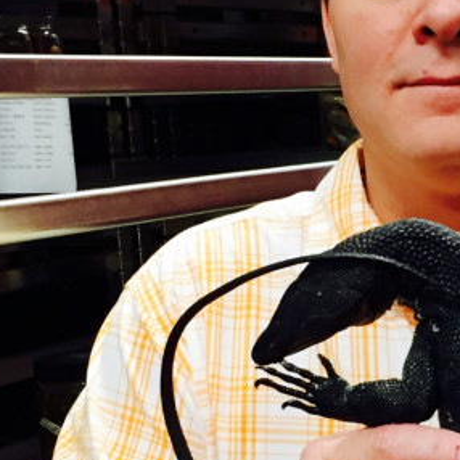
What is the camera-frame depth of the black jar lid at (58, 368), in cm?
154.8
